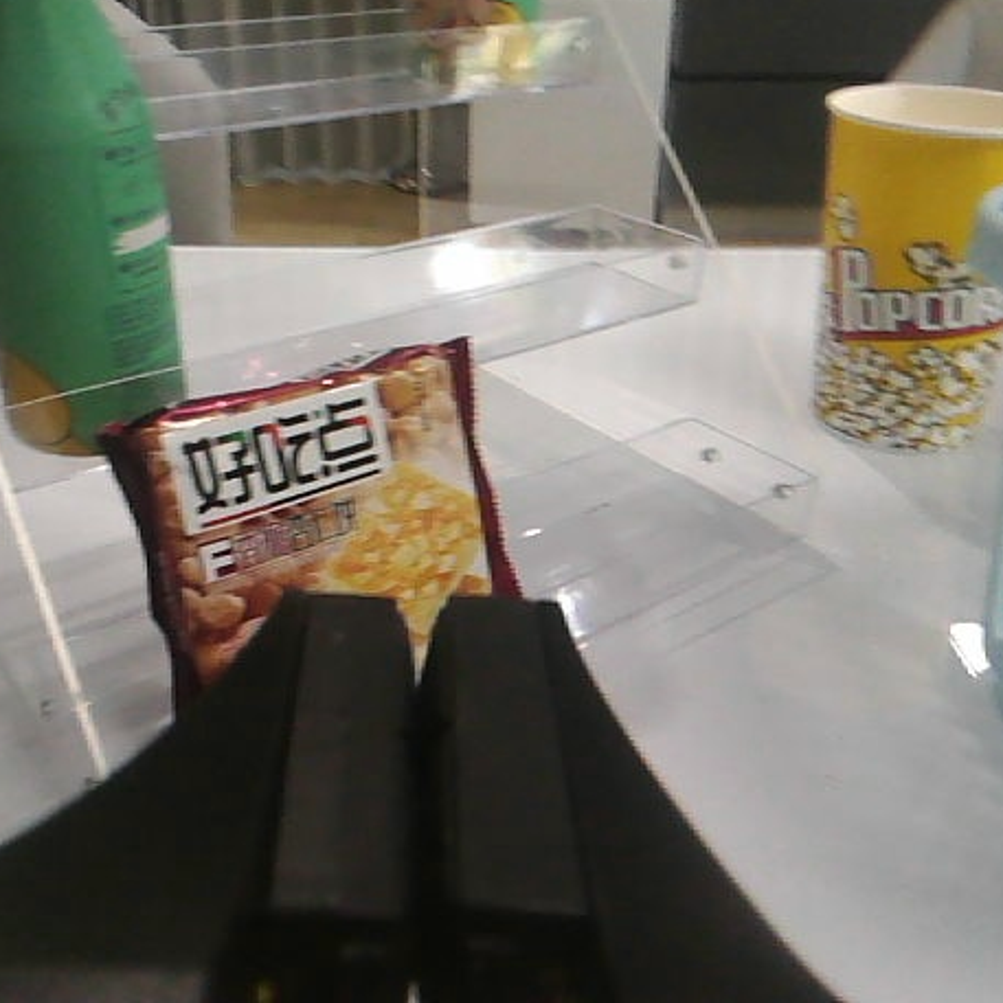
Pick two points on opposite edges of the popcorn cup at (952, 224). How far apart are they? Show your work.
Real span ≈ 19.8 cm
Endpoints: (941, 448), (959, 89)
Span in the image = √((959 - 941)² + (448 - 89)²) = 359 px
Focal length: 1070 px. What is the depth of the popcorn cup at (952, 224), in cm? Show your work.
Depth = focal length × real span / span in the image = 1070 × 19.8 / 359 = 59.0 cm
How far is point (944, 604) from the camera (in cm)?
47.3
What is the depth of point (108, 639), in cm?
44.9
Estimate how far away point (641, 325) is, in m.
0.770
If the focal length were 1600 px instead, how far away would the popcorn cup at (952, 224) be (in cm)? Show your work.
Depth = focal length × real span / span in the image = 1600 × 19.8 / 359 = 88.2 cm
